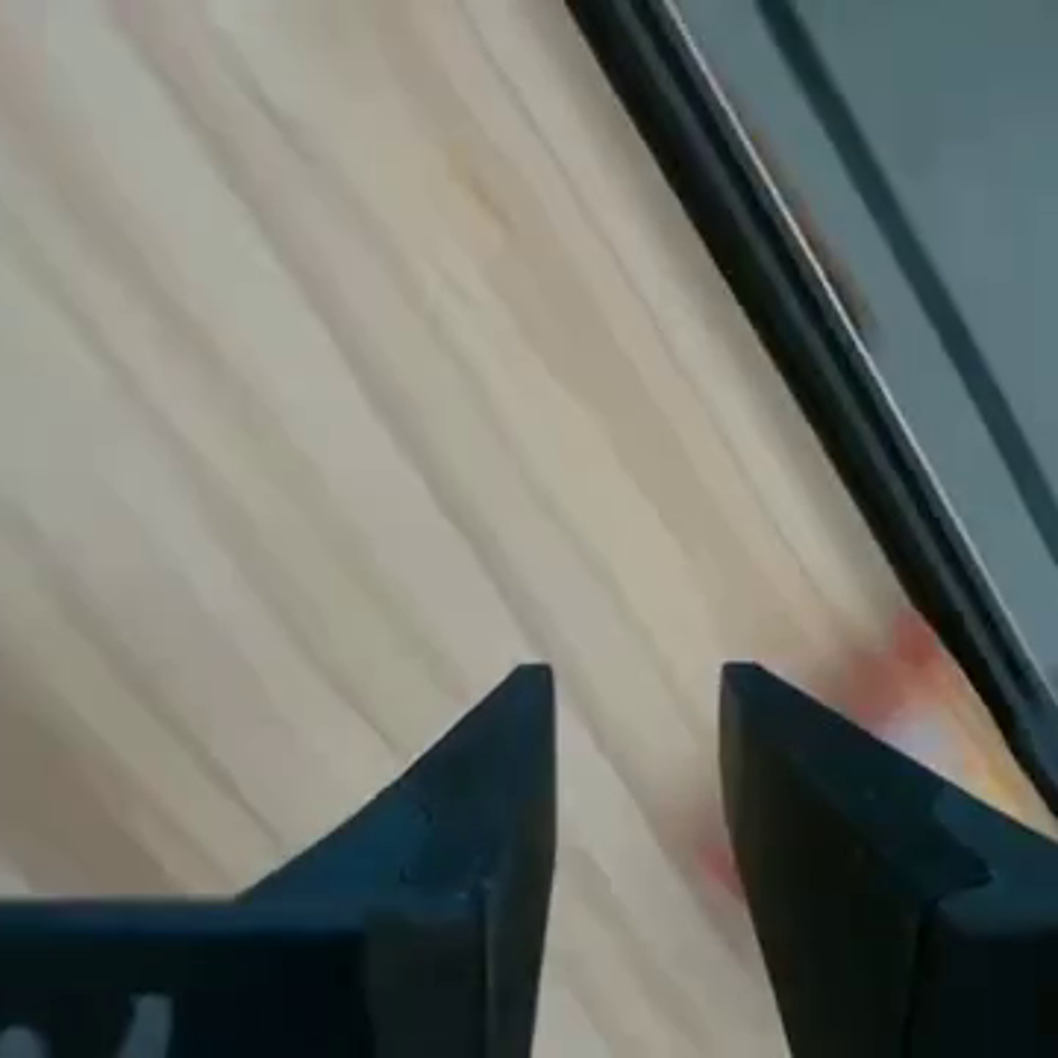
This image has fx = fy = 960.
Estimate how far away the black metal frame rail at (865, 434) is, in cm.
33.5
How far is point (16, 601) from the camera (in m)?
0.235
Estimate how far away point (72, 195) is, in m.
0.250
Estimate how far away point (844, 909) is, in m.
0.073
